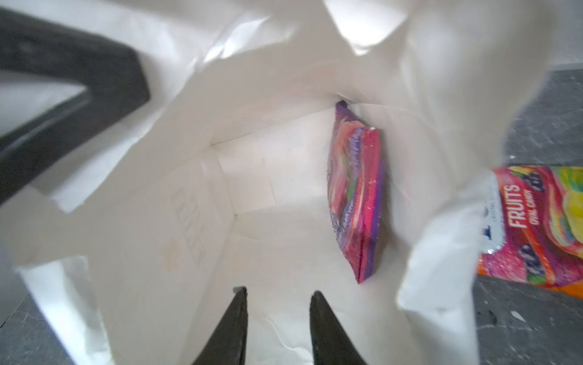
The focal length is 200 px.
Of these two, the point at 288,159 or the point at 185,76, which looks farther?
the point at 288,159

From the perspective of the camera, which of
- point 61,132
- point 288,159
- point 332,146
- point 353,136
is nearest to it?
point 61,132

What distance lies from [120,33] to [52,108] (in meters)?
0.03

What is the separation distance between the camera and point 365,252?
17.0 centimetres

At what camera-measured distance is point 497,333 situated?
0.18m

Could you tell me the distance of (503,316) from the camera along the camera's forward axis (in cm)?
18.9

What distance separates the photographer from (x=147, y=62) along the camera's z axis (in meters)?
0.06

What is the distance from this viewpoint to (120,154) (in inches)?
3.16

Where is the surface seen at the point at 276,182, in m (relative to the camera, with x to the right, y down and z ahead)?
(-0.004, -0.001, 0.310)

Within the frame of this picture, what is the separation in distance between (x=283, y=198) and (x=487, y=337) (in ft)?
0.81

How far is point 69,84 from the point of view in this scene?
0.05 metres

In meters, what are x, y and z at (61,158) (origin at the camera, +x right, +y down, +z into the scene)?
(-0.068, -0.007, 0.063)

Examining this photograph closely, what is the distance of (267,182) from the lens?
0.31m

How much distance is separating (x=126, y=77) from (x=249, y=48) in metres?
0.04

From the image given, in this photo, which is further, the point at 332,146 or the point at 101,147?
the point at 332,146

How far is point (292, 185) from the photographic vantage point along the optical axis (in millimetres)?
306

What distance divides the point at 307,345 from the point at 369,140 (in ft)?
0.55

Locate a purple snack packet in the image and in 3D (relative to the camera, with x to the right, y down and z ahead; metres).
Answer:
(356, 195), at (0.064, 0.010, 0.170)
